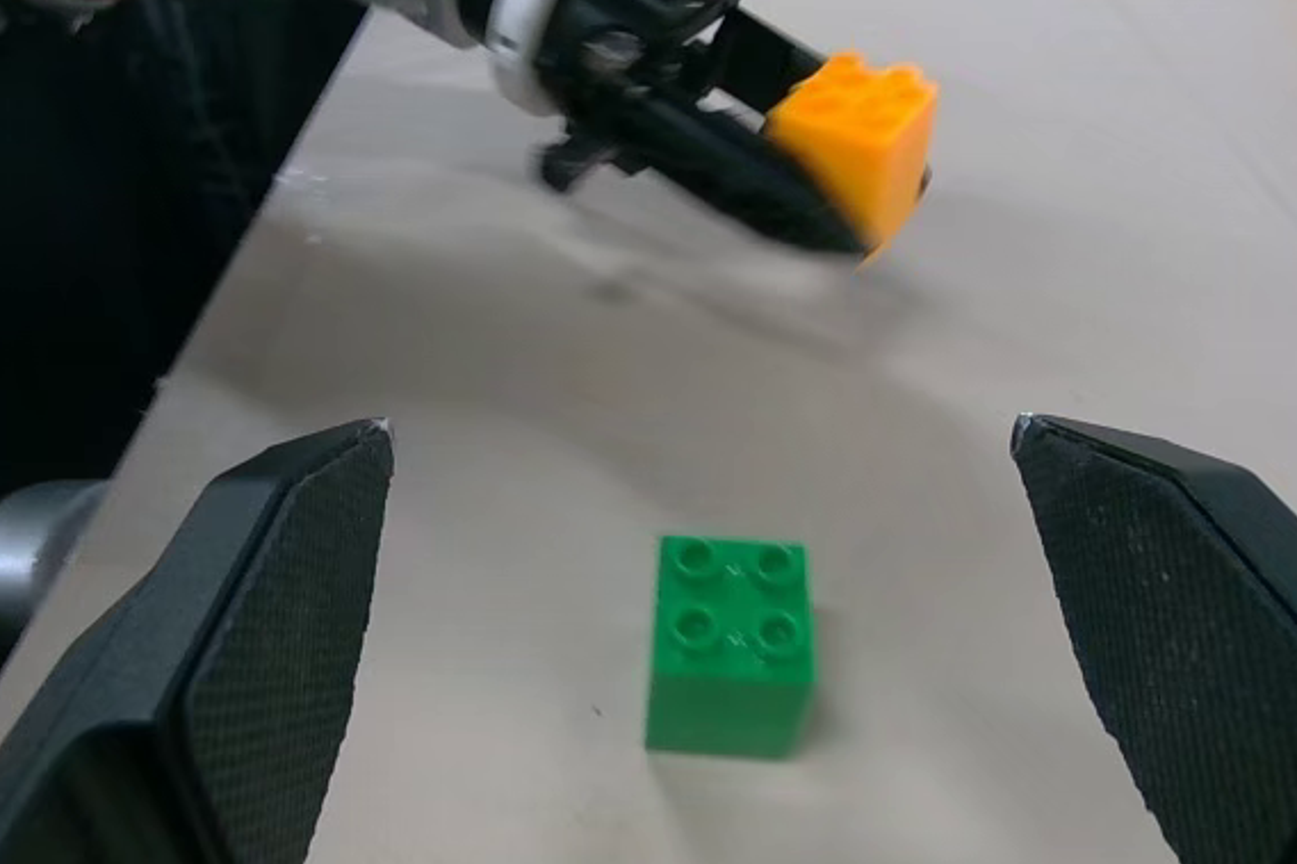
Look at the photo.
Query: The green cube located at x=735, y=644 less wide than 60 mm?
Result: yes
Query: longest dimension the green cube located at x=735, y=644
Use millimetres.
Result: The real-world length of the green cube located at x=735, y=644 comes to approximately 48 mm.
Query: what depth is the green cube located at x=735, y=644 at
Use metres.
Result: The depth of the green cube located at x=735, y=644 is 0.172 m.
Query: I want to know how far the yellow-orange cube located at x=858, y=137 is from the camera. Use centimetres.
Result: From the viewpoint of this photo, the yellow-orange cube located at x=858, y=137 is 23.1 cm away.
